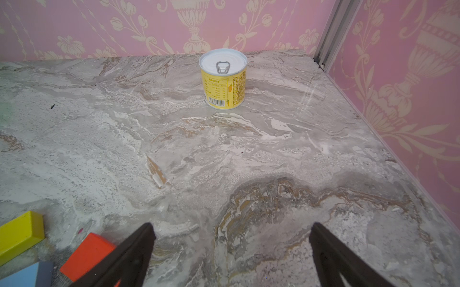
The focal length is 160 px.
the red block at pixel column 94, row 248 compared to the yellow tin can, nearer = the red block
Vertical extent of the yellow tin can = 6.3 cm
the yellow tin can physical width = 6.6 cm
